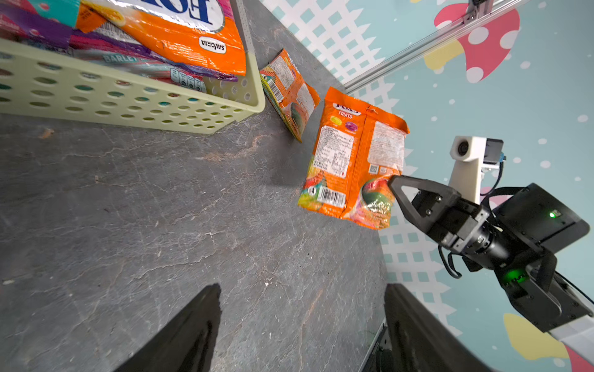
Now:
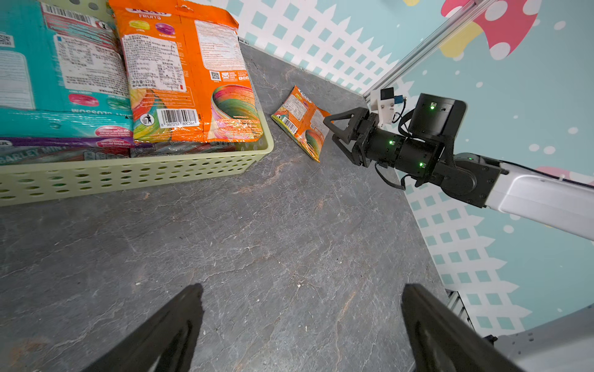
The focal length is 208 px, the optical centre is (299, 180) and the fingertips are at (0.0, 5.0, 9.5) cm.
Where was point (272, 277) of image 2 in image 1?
[237, 273]
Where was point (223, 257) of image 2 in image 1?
[173, 245]
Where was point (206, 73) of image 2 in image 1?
out of view
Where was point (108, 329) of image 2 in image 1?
out of view
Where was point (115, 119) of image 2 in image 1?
out of view
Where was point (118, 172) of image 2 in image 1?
out of view
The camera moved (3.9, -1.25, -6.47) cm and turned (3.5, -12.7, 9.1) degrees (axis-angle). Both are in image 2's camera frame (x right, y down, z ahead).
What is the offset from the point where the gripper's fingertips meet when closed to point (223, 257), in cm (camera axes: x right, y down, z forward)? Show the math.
Same point in image 1: (173, 245)
Lens distortion: small, but non-square pixels can throw off triangulation
Estimated depth ~ 27.5 cm
Right of the camera ~ -10.0 cm
Down from the camera ~ 9.5 cm
From the fingertips = (right, down, depth) - fingertips = (-10.0, 9.5, 27.5) - (0.0, 5.0, 9.5) = (-10.0, 4.5, 18.0) cm
Between the fingers? no
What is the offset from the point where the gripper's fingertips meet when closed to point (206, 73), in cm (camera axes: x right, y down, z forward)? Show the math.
Same point in image 1: out of view, so can't triangulate
Estimated depth ~ 24.8 cm
Right of the camera ~ -11.1 cm
Down from the camera ~ -12.0 cm
From the fingertips = (right, down, depth) - fingertips = (-11.1, -12.0, 24.8) - (0.0, 5.0, 9.5) = (-11.1, -17.0, 15.3) cm
Between the fingers? no
